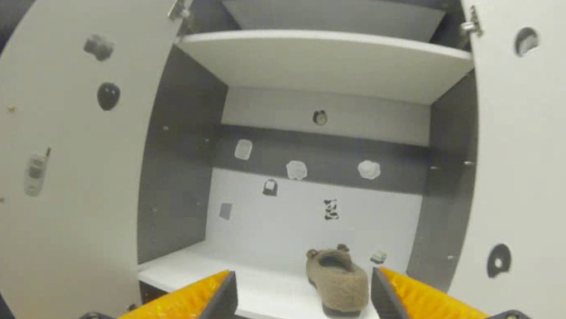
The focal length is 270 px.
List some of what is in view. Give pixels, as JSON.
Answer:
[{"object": "shelf", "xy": [203, 272]}]

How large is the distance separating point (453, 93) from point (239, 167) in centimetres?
49.4

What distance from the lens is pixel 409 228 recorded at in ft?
1.713

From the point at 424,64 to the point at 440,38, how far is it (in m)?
0.167

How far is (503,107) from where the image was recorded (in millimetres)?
206

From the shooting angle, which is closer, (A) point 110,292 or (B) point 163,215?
(A) point 110,292

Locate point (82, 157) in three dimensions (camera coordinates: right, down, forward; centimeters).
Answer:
(-24.1, -0.5, 25.2)

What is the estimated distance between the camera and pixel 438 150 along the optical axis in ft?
1.493

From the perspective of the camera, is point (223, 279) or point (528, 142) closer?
point (223, 279)

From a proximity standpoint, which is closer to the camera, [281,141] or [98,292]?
[98,292]

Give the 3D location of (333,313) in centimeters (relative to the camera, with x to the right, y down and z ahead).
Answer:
(6.9, 25.9, 32.7)

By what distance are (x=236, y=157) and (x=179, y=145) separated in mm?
176

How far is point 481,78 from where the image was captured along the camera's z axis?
0.255 m

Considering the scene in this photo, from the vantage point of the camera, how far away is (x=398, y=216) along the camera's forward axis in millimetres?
531

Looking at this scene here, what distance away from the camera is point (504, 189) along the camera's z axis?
7.61 inches

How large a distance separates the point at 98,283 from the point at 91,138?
22.4cm

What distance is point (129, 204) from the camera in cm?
34.3

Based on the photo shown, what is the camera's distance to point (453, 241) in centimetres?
30.9
